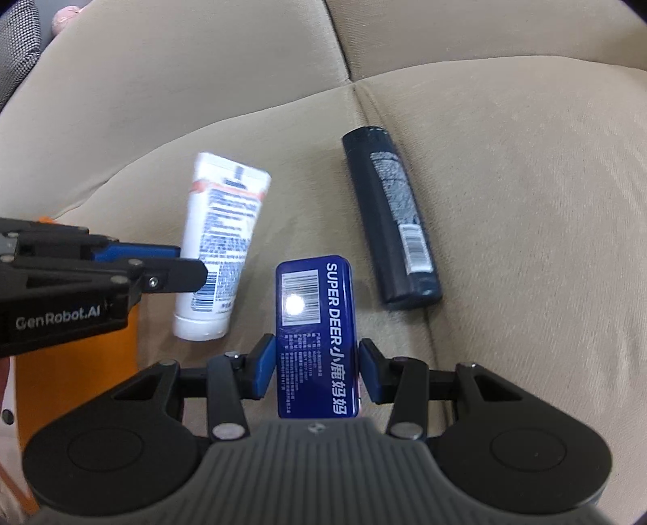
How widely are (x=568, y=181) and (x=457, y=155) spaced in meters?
0.100

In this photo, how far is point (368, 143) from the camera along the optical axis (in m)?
0.220

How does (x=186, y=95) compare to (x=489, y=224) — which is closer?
(x=489, y=224)

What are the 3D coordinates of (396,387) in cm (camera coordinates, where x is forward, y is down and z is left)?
(9.1, 3.7, -2.5)

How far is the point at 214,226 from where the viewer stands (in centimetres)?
17.1

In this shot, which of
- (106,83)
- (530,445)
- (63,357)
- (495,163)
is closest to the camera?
(530,445)

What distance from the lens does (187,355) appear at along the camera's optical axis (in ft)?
0.726

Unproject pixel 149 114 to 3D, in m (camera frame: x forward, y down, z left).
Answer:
(0.324, -0.215, 0.226)

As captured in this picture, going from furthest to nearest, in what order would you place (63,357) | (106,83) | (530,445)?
(106,83), (63,357), (530,445)

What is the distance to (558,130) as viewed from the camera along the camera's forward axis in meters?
0.191

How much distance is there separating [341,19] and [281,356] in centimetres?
34.4

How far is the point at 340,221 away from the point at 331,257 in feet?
0.252

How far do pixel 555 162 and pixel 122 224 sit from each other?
1.541ft

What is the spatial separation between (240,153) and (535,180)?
0.282 m

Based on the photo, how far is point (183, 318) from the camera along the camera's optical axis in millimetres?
179

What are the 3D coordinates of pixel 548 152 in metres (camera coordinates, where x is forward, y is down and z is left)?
(0.188, -0.104, -0.197)

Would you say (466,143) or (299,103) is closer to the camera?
(466,143)

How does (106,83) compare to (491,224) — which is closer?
(491,224)

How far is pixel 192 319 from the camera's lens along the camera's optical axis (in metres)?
0.180

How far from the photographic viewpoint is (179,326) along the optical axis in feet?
0.590

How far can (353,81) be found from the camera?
313 mm

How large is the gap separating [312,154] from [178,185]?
0.533ft

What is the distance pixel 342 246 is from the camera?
0.219 m
